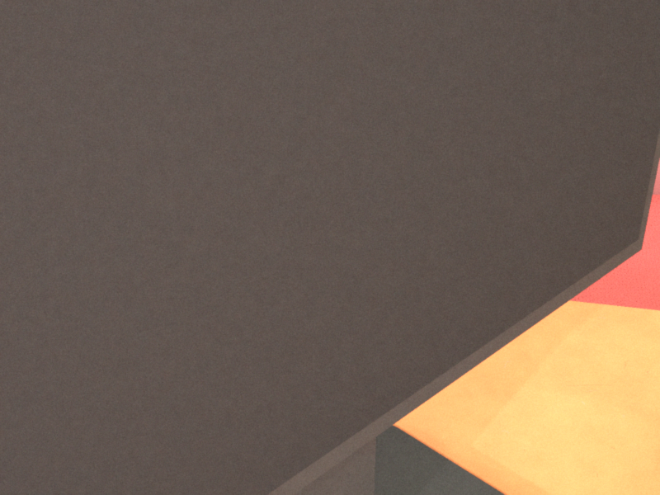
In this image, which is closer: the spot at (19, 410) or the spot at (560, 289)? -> The spot at (19, 410)
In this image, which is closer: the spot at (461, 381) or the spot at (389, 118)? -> The spot at (389, 118)
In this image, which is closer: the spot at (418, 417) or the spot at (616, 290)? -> The spot at (418, 417)
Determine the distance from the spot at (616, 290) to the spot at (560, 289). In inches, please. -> 75.0 inches
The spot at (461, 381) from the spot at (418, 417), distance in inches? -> 1.9 inches
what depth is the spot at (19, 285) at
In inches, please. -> 10.1 inches
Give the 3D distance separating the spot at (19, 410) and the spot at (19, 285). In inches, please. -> 1.6 inches
